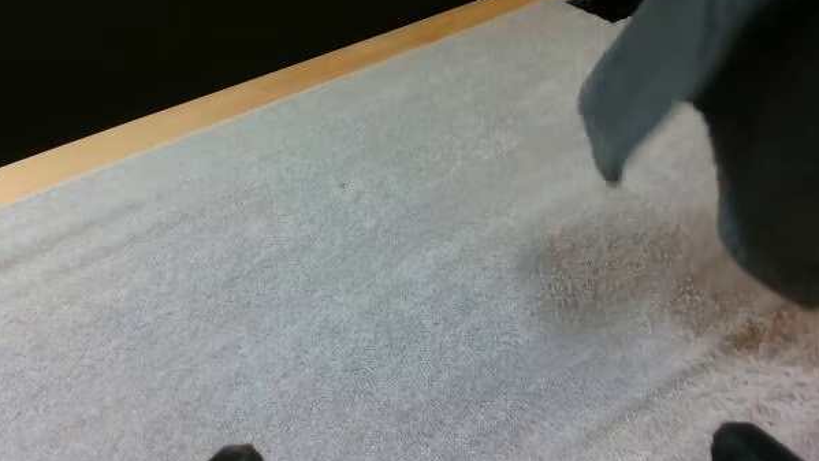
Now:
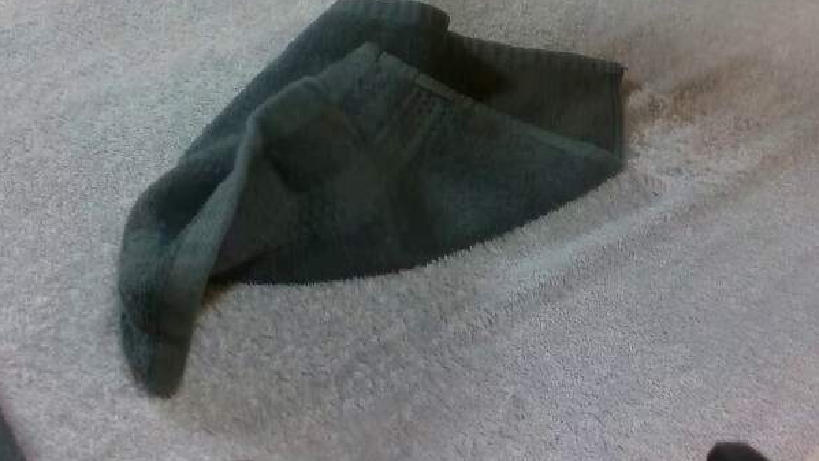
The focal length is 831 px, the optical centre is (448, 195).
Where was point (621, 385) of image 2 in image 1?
out of view
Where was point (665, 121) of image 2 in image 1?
[768, 344]
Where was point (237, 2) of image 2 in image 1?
[346, 270]
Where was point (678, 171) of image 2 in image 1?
[791, 397]
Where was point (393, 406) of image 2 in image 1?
out of view
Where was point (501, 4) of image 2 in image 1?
[587, 242]
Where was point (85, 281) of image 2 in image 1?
out of view
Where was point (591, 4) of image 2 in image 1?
[674, 232]
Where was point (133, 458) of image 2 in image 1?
out of view
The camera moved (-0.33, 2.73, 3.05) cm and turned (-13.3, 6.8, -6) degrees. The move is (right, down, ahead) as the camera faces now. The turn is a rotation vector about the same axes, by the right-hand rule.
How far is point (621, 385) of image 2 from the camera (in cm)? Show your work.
Same point in image 1: out of view, so can't triangulate
Depth ≈ 36.7 cm
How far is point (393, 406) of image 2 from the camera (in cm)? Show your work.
Same point in image 1: out of view, so can't triangulate
Depth ≈ 34.5 cm
